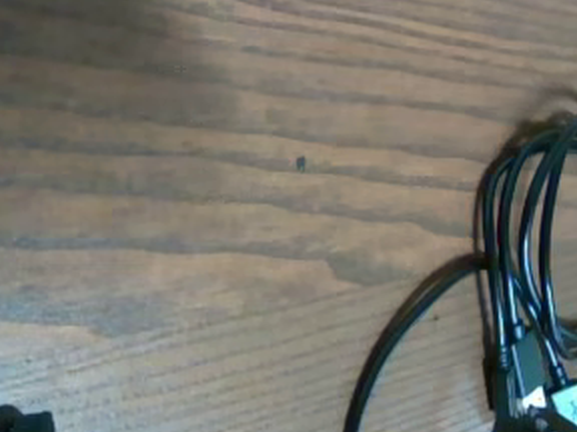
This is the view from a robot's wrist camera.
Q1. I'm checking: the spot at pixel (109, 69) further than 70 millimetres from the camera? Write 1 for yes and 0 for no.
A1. 1

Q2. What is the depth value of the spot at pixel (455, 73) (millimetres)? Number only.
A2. 249

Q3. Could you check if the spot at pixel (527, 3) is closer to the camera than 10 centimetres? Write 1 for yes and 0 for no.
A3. 0

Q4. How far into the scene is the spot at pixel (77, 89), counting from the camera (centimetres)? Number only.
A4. 16.3

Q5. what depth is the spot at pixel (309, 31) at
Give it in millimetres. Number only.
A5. 207

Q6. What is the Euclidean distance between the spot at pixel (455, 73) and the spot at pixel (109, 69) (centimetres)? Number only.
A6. 13.8

